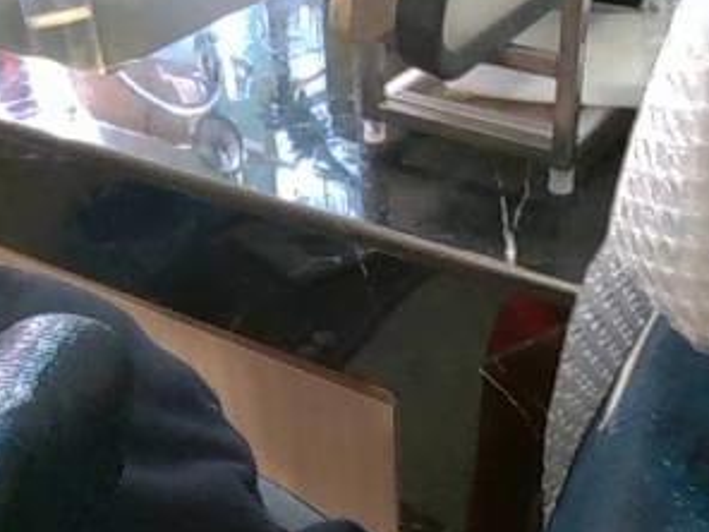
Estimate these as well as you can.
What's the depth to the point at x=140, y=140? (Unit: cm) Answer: ~57.3 centimetres
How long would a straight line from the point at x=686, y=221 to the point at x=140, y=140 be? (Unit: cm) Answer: ~39.8 centimetres
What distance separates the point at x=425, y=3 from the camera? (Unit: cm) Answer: ~38.4 centimetres
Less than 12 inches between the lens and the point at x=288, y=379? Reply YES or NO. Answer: NO
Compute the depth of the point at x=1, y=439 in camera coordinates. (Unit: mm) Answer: ~73 millimetres
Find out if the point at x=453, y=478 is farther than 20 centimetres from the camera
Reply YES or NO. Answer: YES
